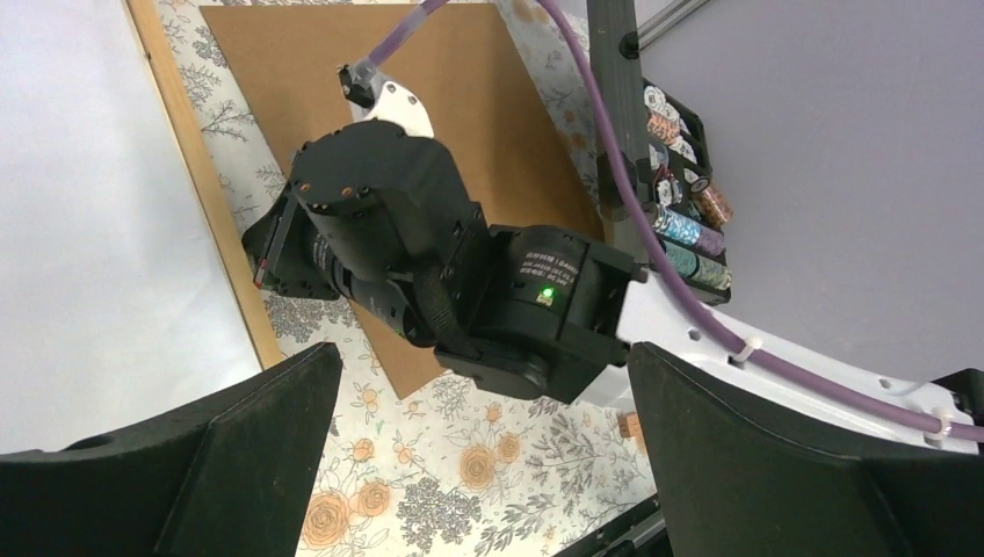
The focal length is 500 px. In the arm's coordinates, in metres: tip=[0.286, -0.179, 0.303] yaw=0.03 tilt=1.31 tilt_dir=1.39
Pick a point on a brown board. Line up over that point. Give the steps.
Brown board: pixel (284, 43)
Spot straight below the gripper: (251, 419)
Gap right in the image ≈ -0.030 m (measured in the arm's xy plane; from this camera angle, the point appears right of the landing spot)
Gap up in the image ≈ 0.337 m
Image right, in the arm's axes = (cos(yaw), sin(yaw)) = (cos(0.03), sin(0.03)) = (1.000, 0.030)
Image up, in the arm's axes = (-sin(yaw), cos(yaw)) = (-0.030, 1.000)
Move = gap right * image right + gap up * image up = -0.030 * (1.000, 0.030) + 0.337 * (-0.030, 1.000) = (-0.040, 0.336) m
New position = tip + move = (0.286, -0.179) + (-0.040, 0.336) = (0.246, 0.157) m
Length of the move = sqrt((-0.040)^2 + 0.336^2) = 0.338 m
Lined up before the move (within 0.02 m)? 0.338 >= 0.02, so no
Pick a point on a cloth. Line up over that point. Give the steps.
Cloth: pixel (465, 472)
Spot straight below the gripper: (251, 419)
Gap right in the image ≈ 0.192 m
Gap up in the image ≈ -0.036 m
Image right, in the arm's axes = (cos(yaw), sin(yaw)) = (cos(0.03), sin(0.03)) = (1.000, 0.030)
Image up, in the arm's axes = (-sin(yaw), cos(yaw)) = (-0.030, 1.000)
Move = gap right * image right + gap up * image up = 0.192 * (1.000, 0.030) + (-0.036) * (-0.030, 1.000) = (0.193, -0.030) m
New position = tip + move = (0.286, -0.179) + (0.193, -0.030) = (0.479, -0.209) m
Length of the move = sqrt(0.193^2 + (-0.030)^2) = 0.195 m
Lined up before the move (within 0.02 m)? 0.195 >= 0.02, so no
